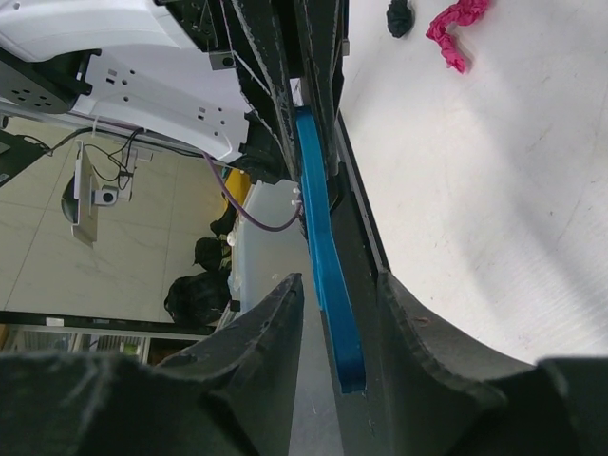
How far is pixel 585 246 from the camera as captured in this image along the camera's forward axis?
0.238 metres

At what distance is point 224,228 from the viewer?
3.268m

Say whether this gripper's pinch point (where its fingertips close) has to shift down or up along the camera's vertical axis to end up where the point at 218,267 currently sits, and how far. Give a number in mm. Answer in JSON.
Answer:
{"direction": "down", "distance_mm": 249}

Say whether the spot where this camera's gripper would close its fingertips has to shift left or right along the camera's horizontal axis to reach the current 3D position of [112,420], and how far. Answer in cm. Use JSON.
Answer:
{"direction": "left", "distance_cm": 2.6}

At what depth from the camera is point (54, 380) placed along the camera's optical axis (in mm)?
34

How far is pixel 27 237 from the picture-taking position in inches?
106.83

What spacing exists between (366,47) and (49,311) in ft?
8.683

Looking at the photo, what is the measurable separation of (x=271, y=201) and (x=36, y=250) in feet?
7.926

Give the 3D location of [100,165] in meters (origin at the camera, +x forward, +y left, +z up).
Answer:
(0.993, 0.472, 0.146)

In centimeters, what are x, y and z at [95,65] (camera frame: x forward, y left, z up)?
(46.0, 22.4, 17.6)

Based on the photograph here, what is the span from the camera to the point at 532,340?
0.260 m

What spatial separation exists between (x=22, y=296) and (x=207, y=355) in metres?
2.972

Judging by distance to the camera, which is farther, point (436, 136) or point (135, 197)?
point (135, 197)

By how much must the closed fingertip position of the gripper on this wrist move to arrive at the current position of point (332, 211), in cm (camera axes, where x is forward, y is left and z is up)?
(44.6, -2.9, 4.2)

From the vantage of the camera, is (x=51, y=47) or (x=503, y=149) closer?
(x=503, y=149)

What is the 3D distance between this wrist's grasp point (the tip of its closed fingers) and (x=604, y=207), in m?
0.191

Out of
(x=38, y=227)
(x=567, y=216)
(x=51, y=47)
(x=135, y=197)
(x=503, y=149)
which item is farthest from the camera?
(x=135, y=197)

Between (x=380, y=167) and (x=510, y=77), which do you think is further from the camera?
(x=380, y=167)

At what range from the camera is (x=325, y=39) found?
18.2 centimetres

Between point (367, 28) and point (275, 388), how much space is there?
0.617m

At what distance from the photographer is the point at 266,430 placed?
2.97 inches

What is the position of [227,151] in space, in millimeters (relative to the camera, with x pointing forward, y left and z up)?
(561, 103, 104)

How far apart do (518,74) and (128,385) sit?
1.183 feet

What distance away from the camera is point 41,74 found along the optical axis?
415 mm

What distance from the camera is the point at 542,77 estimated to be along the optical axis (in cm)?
28.9

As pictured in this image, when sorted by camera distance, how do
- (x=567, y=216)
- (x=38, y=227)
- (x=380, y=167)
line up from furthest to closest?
(x=38, y=227)
(x=380, y=167)
(x=567, y=216)

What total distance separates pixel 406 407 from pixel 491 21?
1.252ft
